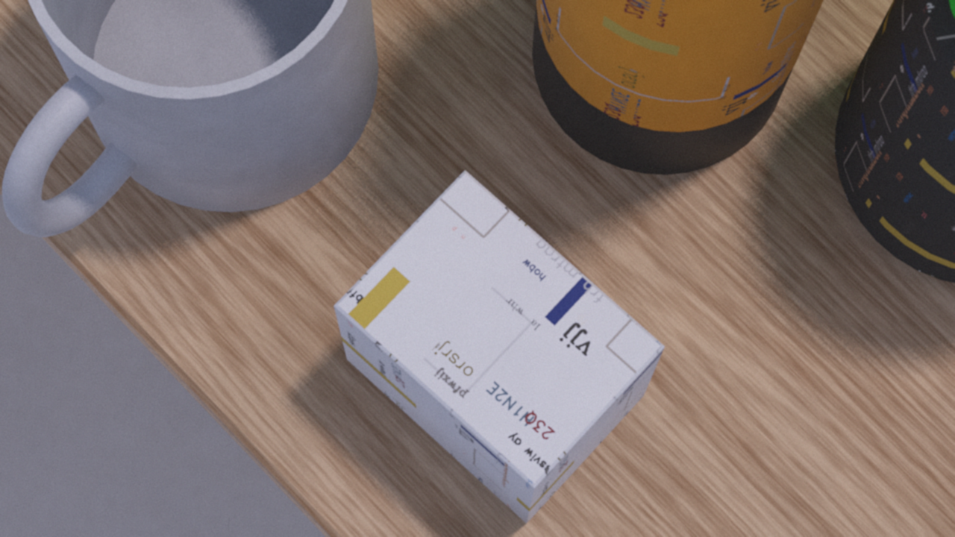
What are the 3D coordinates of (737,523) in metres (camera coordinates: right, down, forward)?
(0.073, 0.072, 0.590)

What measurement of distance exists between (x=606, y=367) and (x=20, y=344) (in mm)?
1074

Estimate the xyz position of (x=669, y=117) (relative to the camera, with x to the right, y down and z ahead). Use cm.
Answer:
(5.2, -4.1, 56.6)

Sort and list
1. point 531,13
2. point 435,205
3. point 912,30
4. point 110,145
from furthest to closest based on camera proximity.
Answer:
point 531,13 > point 110,145 > point 435,205 > point 912,30

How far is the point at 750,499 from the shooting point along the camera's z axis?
592mm

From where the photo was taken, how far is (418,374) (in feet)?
1.747

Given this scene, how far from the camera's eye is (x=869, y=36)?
62.7cm

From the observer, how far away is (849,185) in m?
0.601

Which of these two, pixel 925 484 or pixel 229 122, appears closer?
pixel 229 122

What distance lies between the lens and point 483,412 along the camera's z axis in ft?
1.739

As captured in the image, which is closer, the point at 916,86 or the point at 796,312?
the point at 916,86

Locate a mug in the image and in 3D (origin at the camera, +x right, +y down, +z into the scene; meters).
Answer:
[198,128], at (-0.071, -0.036, 0.538)

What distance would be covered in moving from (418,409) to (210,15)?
140 mm

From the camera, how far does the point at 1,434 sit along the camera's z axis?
152.5cm

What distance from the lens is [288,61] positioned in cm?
51.9

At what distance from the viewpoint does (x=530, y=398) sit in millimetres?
531

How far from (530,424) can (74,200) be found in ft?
0.477

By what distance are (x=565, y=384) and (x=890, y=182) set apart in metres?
0.109
